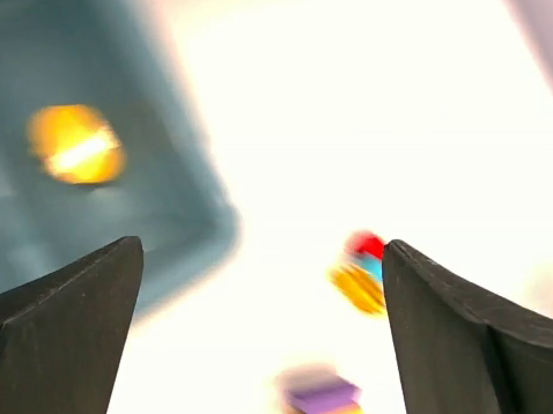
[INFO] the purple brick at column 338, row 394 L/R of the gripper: Right.
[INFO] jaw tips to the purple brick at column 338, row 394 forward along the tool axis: 3.8 cm.
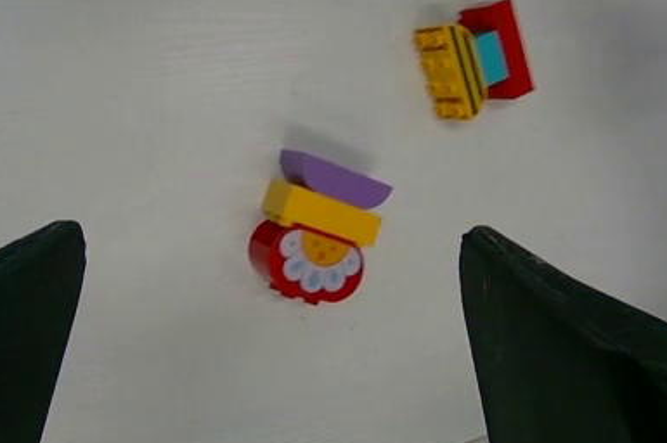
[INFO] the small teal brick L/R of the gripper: Right.
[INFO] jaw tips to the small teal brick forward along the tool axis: 24.6 cm.
